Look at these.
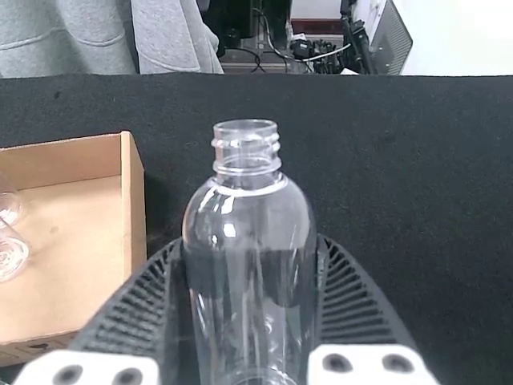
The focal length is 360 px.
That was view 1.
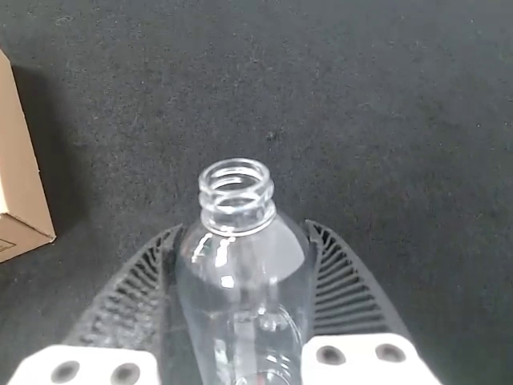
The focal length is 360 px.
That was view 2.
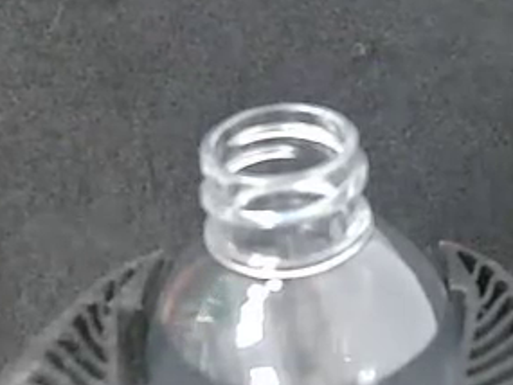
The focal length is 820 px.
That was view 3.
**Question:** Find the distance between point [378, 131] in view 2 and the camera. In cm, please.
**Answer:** around 25.5 cm

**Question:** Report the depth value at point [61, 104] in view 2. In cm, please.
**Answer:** around 27.1 cm

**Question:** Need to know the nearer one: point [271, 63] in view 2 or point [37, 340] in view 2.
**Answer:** point [37, 340] in view 2

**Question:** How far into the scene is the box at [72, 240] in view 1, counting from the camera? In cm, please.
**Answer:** around 30.4 cm

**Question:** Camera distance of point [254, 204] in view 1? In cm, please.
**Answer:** around 12.6 cm

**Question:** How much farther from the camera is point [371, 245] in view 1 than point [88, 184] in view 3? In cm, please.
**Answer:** 4.6 cm

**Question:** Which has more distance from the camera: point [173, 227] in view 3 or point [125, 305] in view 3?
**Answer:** point [173, 227] in view 3

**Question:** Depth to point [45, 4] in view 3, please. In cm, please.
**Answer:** around 27.0 cm

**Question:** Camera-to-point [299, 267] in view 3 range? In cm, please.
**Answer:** around 11.5 cm

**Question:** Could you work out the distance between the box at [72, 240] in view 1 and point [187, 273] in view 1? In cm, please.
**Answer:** around 20.6 cm

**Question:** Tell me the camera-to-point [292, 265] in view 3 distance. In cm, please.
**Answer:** around 11.5 cm

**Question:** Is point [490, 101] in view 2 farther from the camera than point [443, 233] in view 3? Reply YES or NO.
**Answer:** YES

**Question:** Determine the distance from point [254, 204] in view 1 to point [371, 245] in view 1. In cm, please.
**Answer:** around 19.4 cm

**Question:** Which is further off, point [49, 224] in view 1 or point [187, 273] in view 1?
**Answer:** point [49, 224] in view 1

